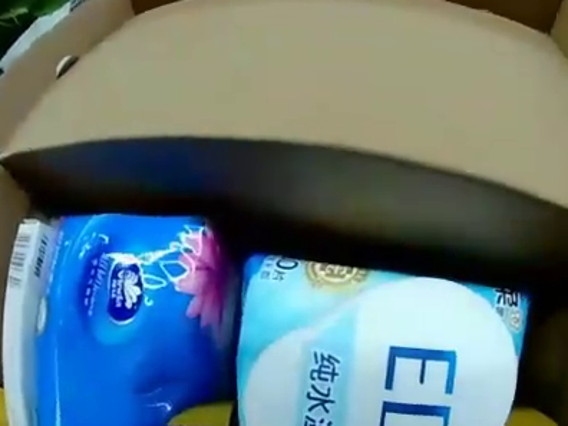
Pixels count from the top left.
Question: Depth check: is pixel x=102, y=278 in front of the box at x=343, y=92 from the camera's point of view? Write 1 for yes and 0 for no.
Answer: 0

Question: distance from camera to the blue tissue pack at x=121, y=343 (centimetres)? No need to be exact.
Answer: The depth is 8 centimeters.

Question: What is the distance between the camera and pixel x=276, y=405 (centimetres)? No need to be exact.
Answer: 7 centimeters or so.

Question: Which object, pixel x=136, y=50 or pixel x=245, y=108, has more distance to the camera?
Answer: Pixel x=136, y=50 is further away.

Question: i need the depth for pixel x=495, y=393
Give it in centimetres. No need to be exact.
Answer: The camera is 5 centimeters from pixel x=495, y=393.

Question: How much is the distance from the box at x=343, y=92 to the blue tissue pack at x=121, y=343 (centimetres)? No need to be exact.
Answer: Just about 10 centimeters.

